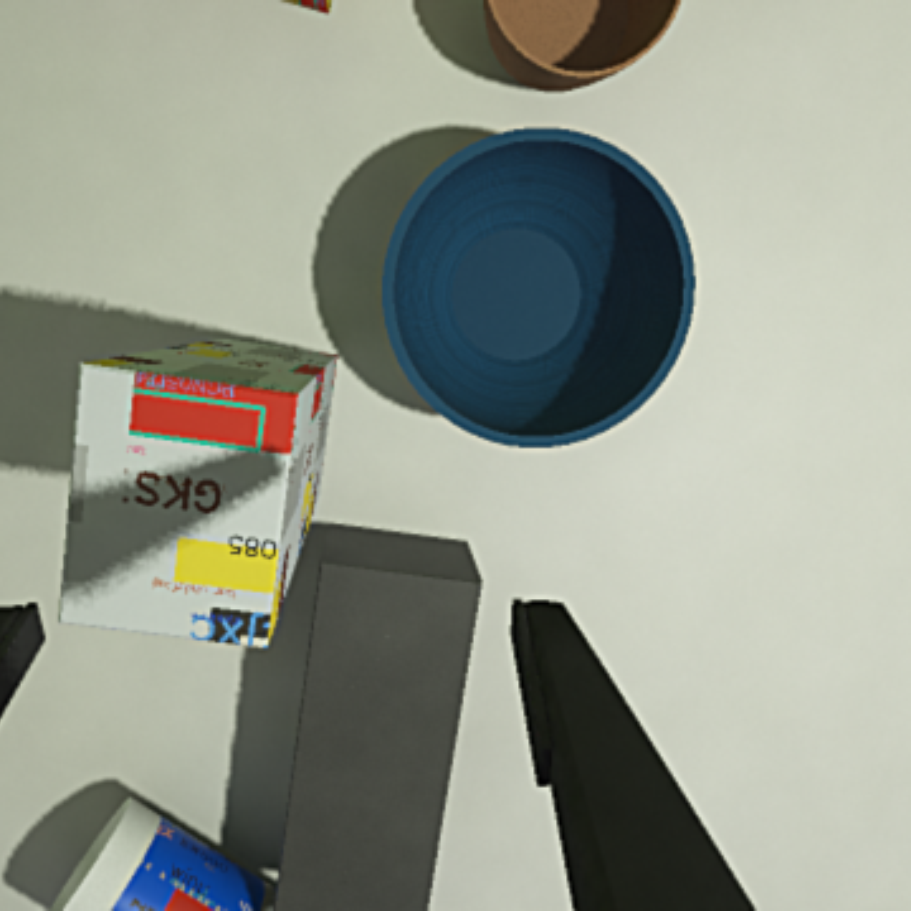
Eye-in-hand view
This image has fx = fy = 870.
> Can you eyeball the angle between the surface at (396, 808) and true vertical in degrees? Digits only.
90
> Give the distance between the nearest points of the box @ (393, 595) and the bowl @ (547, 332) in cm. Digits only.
5
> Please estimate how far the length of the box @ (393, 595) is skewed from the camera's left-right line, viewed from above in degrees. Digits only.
81
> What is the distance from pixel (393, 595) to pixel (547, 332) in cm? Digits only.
13
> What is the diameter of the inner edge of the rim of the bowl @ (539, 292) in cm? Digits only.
10
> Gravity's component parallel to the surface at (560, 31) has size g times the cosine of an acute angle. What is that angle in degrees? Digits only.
90
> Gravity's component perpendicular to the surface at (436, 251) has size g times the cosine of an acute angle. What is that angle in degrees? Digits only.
53
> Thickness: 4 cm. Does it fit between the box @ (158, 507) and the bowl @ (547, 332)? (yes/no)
No.
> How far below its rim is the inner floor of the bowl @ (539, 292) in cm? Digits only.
5
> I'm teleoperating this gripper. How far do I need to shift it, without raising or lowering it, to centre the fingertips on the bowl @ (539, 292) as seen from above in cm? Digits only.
8
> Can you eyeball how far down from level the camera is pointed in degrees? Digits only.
79
